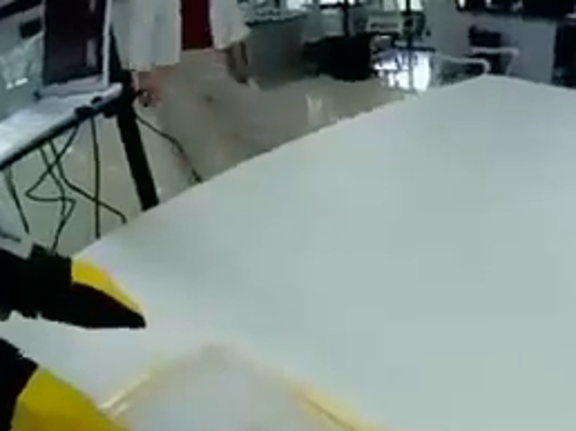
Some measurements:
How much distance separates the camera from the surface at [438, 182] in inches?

about 20.1 inches

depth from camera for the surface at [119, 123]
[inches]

about 31.6 inches

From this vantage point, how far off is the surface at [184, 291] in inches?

about 16.0 inches

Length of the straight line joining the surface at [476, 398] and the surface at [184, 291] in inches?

about 10.4 inches

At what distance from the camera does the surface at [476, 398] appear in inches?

about 9.4 inches

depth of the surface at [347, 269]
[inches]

about 15.2 inches

